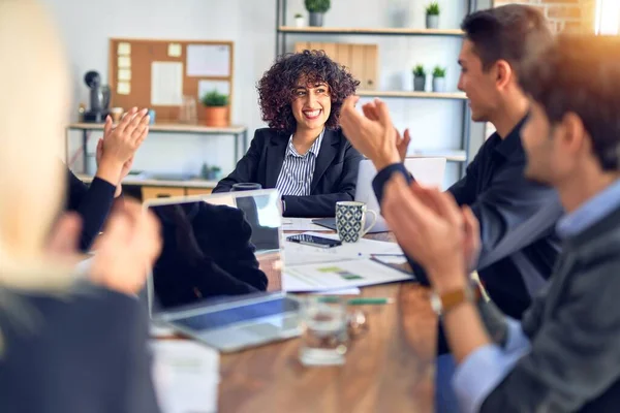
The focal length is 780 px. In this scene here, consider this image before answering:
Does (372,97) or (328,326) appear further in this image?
(372,97)

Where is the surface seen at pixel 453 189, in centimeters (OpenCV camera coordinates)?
(42, -5, 228)

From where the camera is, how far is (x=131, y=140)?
2082 mm

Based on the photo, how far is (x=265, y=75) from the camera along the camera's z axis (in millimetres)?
3566

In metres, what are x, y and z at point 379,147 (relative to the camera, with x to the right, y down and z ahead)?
(0.16, -0.14, 1.78)

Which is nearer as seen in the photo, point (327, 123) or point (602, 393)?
point (602, 393)

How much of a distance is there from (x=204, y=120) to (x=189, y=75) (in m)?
0.31

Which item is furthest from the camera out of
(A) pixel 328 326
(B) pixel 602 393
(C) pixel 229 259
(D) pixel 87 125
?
(D) pixel 87 125

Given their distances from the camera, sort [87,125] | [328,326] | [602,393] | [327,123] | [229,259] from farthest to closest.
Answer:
[87,125]
[327,123]
[229,259]
[328,326]
[602,393]

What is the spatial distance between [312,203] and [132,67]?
2.83m

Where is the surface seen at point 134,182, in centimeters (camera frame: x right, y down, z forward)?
(-108, -15, 480)

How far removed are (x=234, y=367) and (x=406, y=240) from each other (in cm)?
33

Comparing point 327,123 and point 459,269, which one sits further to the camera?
point 327,123

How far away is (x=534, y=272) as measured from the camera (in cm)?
174

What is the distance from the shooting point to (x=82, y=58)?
5.11 metres

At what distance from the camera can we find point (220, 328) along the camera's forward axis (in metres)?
1.33

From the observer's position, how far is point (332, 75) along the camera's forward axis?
3.29 metres

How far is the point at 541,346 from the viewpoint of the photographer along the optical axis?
101 cm

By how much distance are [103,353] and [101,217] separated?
4.38 ft

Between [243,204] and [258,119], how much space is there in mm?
3655

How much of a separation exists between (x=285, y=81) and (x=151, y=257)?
205 centimetres

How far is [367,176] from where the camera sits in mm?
2359

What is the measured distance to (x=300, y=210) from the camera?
2.66 meters
